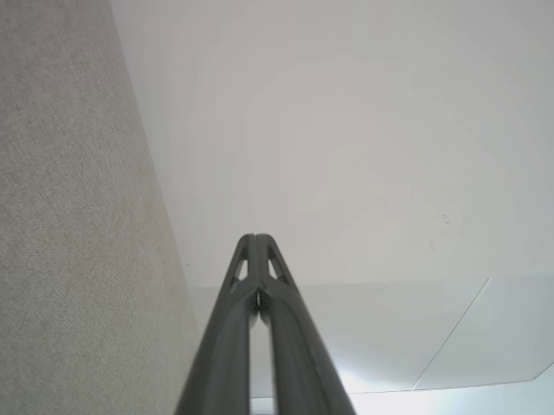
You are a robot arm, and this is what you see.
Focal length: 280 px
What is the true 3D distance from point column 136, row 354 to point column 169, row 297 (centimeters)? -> approx. 11.5 cm
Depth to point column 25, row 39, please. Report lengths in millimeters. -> approx. 157 mm
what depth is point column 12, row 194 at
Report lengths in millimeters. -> approx. 147 mm
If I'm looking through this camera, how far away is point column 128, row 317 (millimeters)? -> approx. 274 mm
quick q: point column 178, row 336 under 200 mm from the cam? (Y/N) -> N
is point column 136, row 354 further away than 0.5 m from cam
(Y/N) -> N
